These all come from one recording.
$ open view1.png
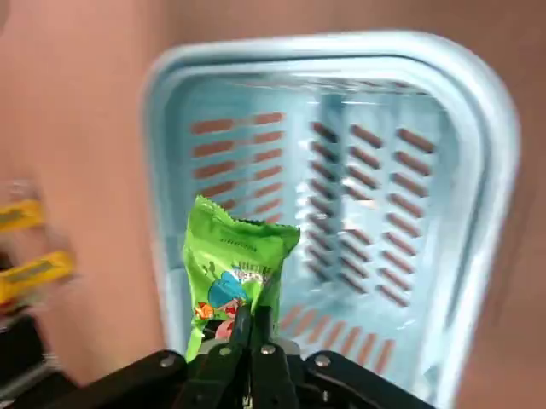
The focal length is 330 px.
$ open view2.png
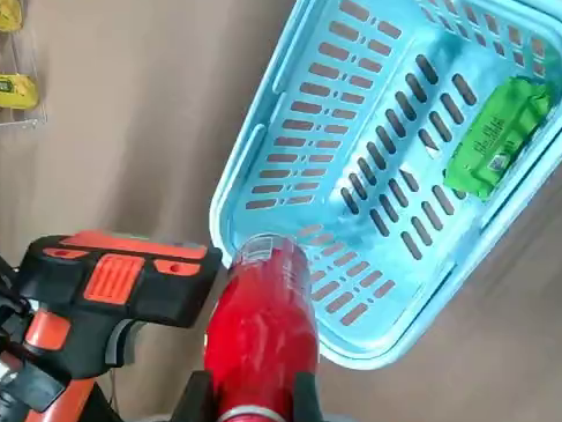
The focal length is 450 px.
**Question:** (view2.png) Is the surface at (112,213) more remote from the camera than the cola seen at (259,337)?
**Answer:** Yes.

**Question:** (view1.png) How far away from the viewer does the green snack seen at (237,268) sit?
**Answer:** 0.15 m.

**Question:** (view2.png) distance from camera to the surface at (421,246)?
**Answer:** 0.52 m.

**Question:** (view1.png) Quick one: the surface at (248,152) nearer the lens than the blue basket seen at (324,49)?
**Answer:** No.

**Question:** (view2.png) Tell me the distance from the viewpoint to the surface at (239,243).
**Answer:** 0.47 m.

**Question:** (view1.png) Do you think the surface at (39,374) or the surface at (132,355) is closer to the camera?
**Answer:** The surface at (132,355).

